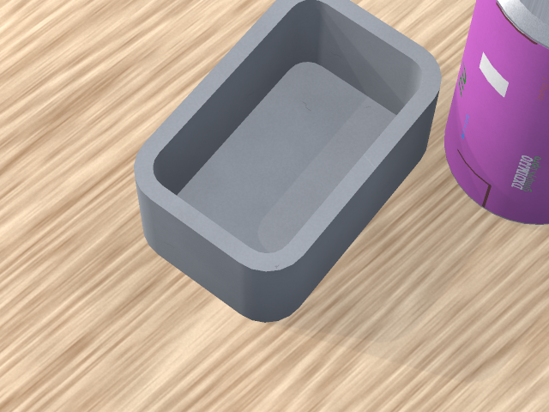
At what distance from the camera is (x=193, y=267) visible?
51.8 centimetres

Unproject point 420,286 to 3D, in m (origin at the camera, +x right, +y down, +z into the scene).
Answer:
(0.053, 0.029, 0.529)

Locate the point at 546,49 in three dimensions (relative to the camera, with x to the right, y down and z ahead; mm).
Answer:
(81, -47, 437)

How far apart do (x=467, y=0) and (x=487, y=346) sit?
14.7 centimetres

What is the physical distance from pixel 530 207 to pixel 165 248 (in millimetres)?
132

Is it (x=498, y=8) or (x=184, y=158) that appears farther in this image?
(x=184, y=158)

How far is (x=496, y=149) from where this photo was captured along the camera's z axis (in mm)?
501

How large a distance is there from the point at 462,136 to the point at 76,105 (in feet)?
0.490

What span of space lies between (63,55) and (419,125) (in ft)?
0.483

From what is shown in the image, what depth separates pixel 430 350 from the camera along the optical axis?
0.518 meters

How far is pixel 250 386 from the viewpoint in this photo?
1.679ft

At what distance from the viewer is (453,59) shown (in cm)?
57.2

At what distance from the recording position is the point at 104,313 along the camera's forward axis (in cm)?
52.3

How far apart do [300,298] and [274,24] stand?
98 mm

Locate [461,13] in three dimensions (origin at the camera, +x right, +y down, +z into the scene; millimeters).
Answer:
(75, -77, 581)

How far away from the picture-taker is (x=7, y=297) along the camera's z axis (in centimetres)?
52.5

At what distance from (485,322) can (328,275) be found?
0.059m

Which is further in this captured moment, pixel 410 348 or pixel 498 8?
pixel 410 348

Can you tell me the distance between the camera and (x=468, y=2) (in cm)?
58.4

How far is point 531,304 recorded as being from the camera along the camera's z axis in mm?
527
